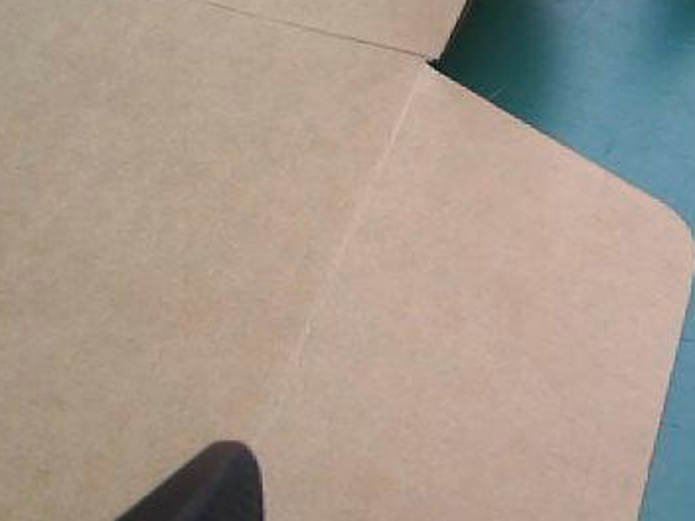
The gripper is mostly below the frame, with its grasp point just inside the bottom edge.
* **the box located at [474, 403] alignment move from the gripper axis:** left 0.6 cm, down 5.5 cm
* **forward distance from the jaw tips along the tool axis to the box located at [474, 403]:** 12.7 cm
